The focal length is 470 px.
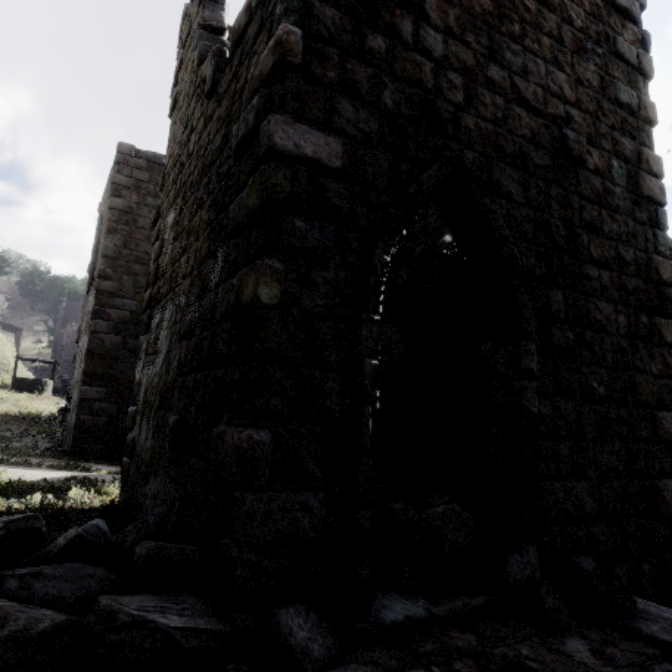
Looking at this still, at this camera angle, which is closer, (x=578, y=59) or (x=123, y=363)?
(x=578, y=59)

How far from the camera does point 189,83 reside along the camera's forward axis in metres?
7.93

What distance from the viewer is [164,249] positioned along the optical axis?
7663 millimetres

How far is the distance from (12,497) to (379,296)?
7.13m

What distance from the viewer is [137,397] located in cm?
796

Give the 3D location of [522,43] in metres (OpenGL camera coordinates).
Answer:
(2.25, 3.56, -5.70)

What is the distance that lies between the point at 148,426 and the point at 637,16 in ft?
31.4

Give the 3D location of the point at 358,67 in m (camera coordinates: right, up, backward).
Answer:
(0.20, 2.51, -4.30)

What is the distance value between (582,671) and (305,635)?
1852mm

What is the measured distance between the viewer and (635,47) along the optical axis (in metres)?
7.22

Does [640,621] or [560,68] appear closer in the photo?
[640,621]

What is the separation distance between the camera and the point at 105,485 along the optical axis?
9.10 metres

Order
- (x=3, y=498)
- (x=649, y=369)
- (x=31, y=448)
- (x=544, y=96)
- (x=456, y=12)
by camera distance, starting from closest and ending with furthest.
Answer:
1. (x=456, y=12)
2. (x=544, y=96)
3. (x=649, y=369)
4. (x=3, y=498)
5. (x=31, y=448)

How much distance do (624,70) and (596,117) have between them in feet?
4.38

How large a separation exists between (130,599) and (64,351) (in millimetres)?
46647

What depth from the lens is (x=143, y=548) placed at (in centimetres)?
356

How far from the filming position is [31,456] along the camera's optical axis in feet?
37.5

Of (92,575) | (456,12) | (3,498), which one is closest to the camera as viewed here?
(92,575)

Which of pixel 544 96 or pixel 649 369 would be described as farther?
pixel 649 369

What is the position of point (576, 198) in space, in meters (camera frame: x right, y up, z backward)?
(2.93, 1.70, -5.87)

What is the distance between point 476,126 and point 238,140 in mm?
2565

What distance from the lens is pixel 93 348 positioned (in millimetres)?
14368

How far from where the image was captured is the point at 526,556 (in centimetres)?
447
